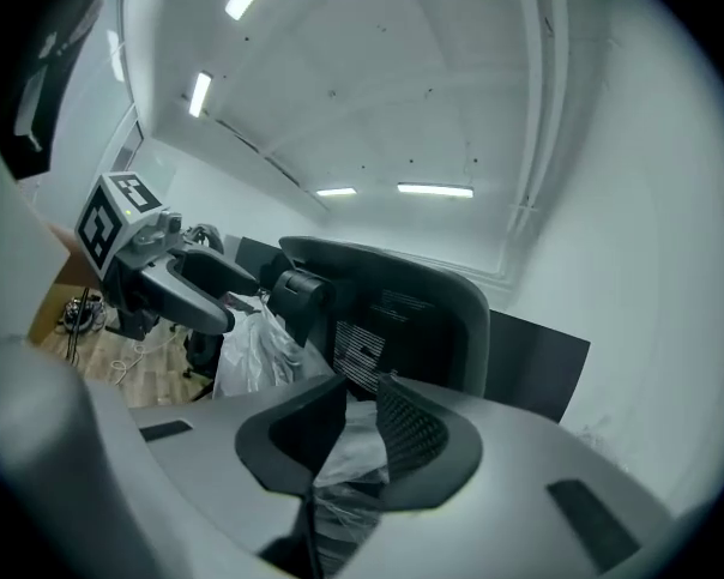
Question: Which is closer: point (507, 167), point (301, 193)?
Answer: I'd say point (507, 167).

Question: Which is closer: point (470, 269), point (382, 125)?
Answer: I'd say point (382, 125).

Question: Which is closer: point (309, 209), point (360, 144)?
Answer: I'd say point (360, 144).

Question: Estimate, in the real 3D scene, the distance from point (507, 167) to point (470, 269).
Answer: It comes to 5.7 ft.

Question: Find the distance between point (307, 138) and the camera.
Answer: Roughly 8.9 ft from the viewpoint.

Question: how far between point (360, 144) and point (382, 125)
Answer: It's about 2.1 ft.

